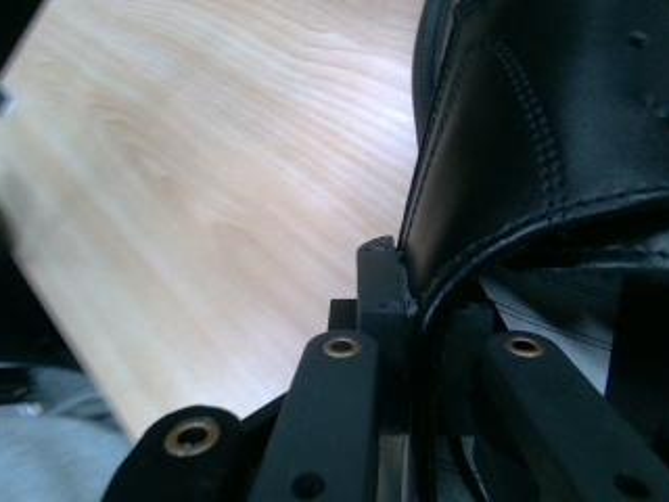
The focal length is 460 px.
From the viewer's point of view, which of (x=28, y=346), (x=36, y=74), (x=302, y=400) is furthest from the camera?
(x=28, y=346)

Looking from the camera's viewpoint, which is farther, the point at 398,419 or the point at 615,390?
the point at 615,390

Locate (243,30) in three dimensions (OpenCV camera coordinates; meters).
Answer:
(-0.058, -0.143, 0.298)

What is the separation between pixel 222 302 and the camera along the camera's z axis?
0.26 meters

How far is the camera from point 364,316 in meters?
0.08

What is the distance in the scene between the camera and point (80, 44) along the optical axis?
15.31 inches

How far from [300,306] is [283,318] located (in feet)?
0.04

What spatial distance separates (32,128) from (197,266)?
0.24 metres

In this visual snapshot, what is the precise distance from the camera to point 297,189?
0.819 feet

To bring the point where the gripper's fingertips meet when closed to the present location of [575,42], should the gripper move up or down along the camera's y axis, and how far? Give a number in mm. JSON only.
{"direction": "up", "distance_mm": 46}

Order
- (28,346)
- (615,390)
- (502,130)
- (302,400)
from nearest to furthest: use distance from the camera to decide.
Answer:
(302,400), (502,130), (615,390), (28,346)

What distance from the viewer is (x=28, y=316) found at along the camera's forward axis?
43.7 cm

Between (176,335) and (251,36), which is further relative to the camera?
(251,36)

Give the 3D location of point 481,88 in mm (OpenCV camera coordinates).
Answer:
(31, -34, 92)

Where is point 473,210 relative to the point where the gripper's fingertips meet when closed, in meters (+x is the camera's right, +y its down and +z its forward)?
(0.008, -0.014, -0.028)

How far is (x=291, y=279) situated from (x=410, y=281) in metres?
0.15

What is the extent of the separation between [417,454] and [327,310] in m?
0.14

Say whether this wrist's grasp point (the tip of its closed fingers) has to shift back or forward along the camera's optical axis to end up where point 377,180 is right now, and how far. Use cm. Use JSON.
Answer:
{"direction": "forward", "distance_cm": 11.5}

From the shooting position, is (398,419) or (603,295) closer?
(398,419)

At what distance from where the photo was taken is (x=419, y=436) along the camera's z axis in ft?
0.28

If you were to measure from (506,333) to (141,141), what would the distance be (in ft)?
1.01

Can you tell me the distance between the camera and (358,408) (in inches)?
2.38

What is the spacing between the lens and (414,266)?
0.09 meters

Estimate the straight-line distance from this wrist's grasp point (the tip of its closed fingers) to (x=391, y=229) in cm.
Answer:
10.8

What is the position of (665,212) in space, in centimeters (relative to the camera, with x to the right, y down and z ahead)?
(5.6, -0.7, 7.2)

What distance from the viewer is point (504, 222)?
0.251 ft
